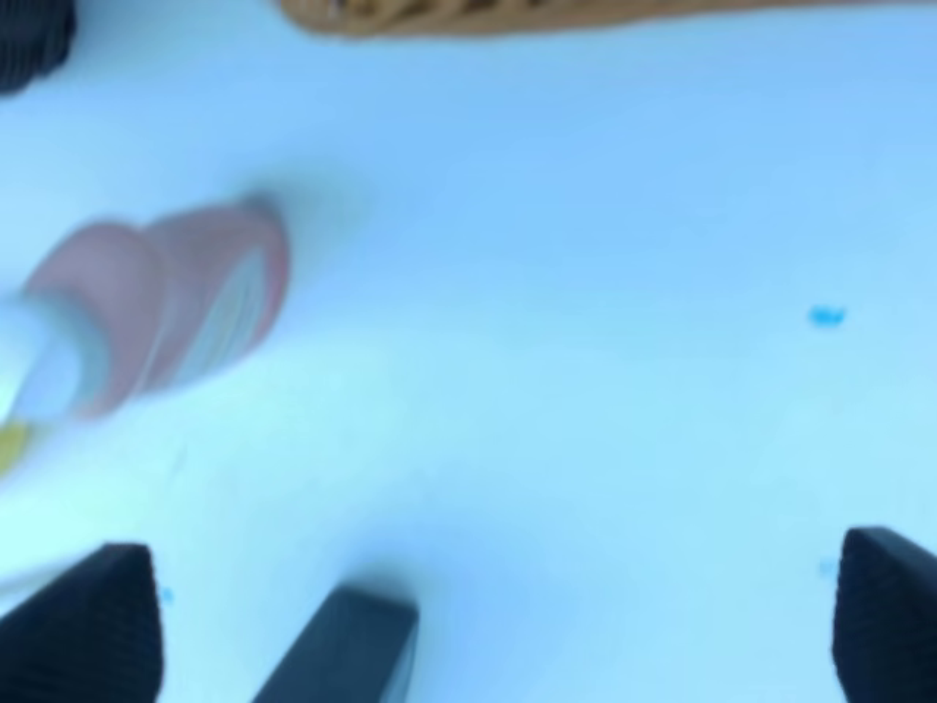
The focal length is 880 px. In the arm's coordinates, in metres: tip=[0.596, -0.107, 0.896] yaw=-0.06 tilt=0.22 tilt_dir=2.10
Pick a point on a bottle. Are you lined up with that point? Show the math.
Bottle: at (132, 311)
Spot straight below the gripper: (544, 349)
Offset right in the image ≈ -0.091 m
Offset up in the image ≈ 0.025 m
Image right, in the arm's axes = (cos(yaw), sin(yaw)) = (cos(-0.06), sin(-0.06)) = (0.998, -0.060)
Image up, in the arm's axes = (-sin(yaw), cos(yaw)) = (0.060, 0.998)
Move = offset right × image right + offset up × image up = -0.091 × (0.998, -0.060) + 0.025 × (0.060, 0.998) = (-0.089, 0.030) m
New position = tip + move = (0.596, -0.107) + (-0.089, 0.030) = (0.507, -0.077) m
Length of the move = √((-0.089)² + 0.030²) = 0.094 m
Lined up (within 0.02 m)? 0.094 ≥ 0.02, so no
